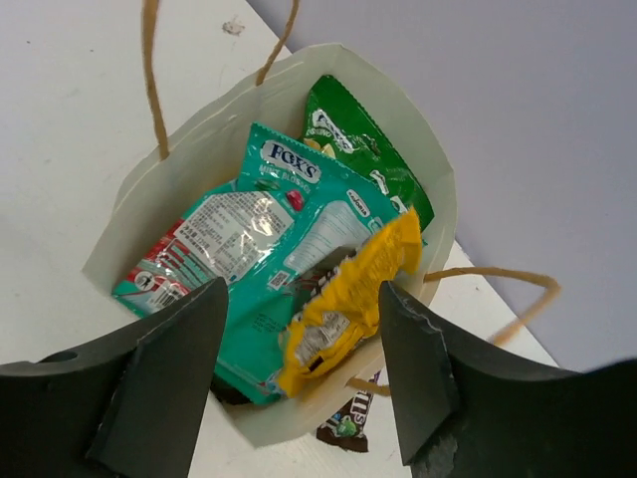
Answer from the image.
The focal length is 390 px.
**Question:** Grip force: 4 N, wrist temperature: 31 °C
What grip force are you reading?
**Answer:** 4 N

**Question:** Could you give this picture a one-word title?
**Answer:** Snacks

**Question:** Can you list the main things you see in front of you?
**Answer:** Pale bag, snack packets, gripper fingers

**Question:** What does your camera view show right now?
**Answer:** A pale bag with brown handles holds teal, green and yellow packets on a white surface, with two black gripper fingers in front.

**Question:** Camera-to-small yellow packet near 350,295 range?
**Answer:** 219mm

